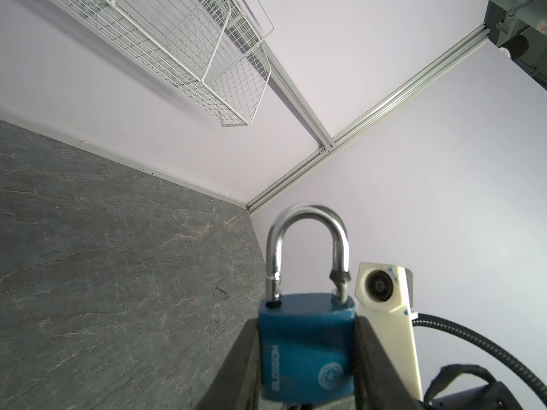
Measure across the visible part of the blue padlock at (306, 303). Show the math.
True span ≈ 3.6 cm
Edges: (261, 302), (354, 305)
Span in pixels = sqrt((354 - 261)^2 + (305 - 302)^2) = 93 px
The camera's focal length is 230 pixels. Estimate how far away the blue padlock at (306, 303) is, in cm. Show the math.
Depth = focal length * true span / span in pixels = 230 * 3.6 / 93 = 8.9 cm
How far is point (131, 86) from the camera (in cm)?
44.4
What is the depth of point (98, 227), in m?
0.403
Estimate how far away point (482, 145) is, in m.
0.650
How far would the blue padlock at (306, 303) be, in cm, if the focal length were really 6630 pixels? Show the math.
Depth = focal length * true span / span in pixels = 6630 * 3.6 / 93 = 256.6 cm
